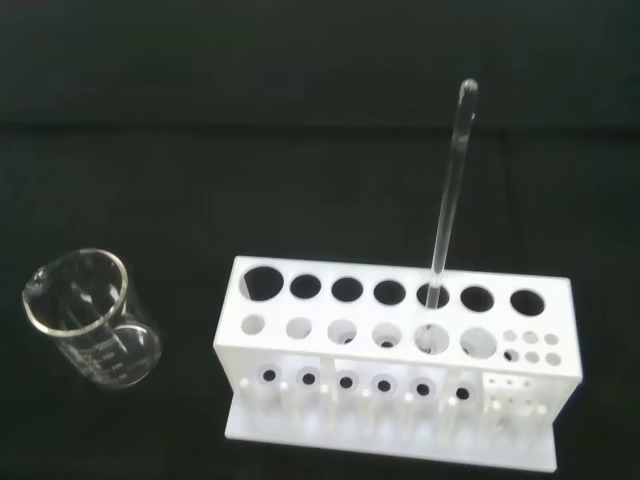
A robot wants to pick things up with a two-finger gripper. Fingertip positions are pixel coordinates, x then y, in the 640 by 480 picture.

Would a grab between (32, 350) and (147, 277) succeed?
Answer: Yes

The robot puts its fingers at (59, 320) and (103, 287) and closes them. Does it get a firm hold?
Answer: No

